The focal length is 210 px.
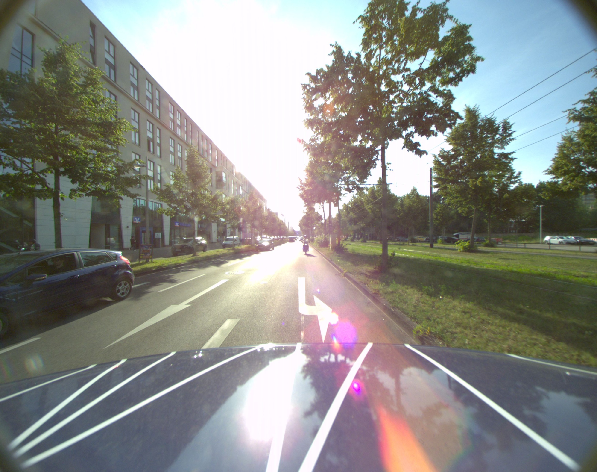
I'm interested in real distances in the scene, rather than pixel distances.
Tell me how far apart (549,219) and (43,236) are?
125 metres

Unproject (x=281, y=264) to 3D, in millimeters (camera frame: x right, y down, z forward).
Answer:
(-1077, 1599, 12657)

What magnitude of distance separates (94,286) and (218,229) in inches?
2110

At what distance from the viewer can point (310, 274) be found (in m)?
9.28

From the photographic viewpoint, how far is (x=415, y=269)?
961 cm

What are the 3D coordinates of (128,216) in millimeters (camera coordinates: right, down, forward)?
(-21642, -2787, 26570)

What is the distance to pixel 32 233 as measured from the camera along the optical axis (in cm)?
1902

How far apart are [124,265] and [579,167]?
101 feet

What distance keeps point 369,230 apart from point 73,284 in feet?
244

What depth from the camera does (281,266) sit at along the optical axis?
11.8m

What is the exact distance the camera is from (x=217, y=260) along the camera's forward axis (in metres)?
17.0

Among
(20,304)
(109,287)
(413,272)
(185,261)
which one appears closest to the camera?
(20,304)

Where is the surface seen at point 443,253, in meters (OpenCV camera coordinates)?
(12.69, 1.30, 18.56)

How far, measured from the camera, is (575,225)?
3019 inches

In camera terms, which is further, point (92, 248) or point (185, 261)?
point (92, 248)

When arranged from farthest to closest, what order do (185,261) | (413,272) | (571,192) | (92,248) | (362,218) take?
(362,218)
(92,248)
(571,192)
(185,261)
(413,272)

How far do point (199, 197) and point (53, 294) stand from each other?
14914 millimetres

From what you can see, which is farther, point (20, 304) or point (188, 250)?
point (188, 250)

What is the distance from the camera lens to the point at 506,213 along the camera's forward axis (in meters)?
25.6

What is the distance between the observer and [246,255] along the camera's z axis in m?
20.1

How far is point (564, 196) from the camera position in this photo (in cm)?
1941

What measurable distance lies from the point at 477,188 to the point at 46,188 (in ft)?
74.6

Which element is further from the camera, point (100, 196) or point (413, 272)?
point (100, 196)
